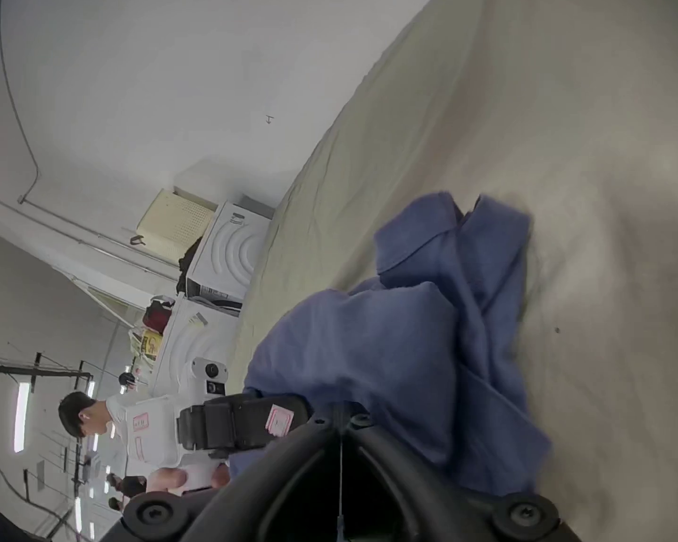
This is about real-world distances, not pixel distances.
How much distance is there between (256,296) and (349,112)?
63.4 cm

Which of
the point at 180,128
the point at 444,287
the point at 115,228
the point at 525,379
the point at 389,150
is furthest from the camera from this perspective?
the point at 115,228

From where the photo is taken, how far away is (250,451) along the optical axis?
0.160 metres

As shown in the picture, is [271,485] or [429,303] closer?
[271,485]

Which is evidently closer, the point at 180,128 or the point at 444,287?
the point at 444,287

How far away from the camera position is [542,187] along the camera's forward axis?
102mm

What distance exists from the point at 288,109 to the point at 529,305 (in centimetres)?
127.8

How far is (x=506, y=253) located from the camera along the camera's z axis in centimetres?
10.8

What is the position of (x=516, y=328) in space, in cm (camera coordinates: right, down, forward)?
(7.6, 2.3, 9.7)

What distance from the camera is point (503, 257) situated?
0.109 meters

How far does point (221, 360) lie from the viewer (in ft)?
3.903

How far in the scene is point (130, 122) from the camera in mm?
1139

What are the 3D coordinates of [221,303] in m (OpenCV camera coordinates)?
(-0.649, 0.173, 1.380)

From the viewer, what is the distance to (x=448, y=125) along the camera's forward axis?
19.0 cm

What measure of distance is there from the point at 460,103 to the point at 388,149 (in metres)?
0.115

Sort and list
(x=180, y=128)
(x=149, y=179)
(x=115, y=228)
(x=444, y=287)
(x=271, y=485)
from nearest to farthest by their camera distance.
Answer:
1. (x=271, y=485)
2. (x=444, y=287)
3. (x=180, y=128)
4. (x=149, y=179)
5. (x=115, y=228)

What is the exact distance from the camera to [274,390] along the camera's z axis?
6.87 inches

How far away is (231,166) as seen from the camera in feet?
4.743

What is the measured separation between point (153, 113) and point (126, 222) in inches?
50.74

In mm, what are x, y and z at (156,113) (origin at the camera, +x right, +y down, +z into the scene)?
(-1003, -899, 1101)

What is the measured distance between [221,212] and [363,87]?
3.735 feet

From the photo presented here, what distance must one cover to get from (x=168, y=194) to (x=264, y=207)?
70.9 cm

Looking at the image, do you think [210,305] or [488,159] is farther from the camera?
[210,305]
